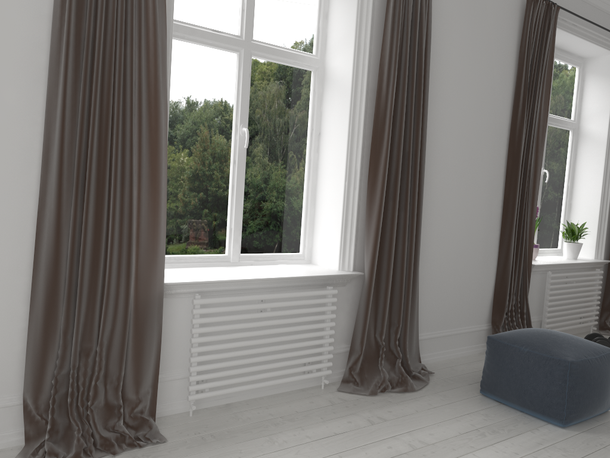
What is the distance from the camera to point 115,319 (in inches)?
91.5

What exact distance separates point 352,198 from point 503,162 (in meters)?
1.50

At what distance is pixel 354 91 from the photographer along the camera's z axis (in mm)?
3148

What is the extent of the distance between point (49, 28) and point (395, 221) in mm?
2044

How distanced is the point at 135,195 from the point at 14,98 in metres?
0.60

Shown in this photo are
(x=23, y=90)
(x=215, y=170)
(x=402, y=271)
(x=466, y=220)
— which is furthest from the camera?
(x=466, y=220)

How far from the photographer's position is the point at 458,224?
3.79m

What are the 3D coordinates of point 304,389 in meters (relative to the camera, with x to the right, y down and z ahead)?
(-0.01, 0.93, 3.08)

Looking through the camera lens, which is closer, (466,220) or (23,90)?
(23,90)

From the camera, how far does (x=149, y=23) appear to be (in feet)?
7.51

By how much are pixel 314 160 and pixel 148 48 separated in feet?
4.49

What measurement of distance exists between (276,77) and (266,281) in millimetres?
1268

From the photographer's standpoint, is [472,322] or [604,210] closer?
[472,322]

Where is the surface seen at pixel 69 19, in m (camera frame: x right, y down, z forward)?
(-0.93, -0.83, 2.09)

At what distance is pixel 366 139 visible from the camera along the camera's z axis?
10.5ft

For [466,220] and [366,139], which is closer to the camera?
[366,139]

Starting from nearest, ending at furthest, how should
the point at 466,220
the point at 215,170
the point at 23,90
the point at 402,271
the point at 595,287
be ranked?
the point at 23,90 → the point at 215,170 → the point at 402,271 → the point at 466,220 → the point at 595,287

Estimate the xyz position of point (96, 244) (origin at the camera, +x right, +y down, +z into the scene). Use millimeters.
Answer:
(-878, 67, 2228)

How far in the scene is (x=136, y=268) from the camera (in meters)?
2.31

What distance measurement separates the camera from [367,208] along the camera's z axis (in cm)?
316

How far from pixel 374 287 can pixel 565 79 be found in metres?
3.27

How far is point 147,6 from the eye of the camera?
2285 mm

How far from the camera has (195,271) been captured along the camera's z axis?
2.83 metres
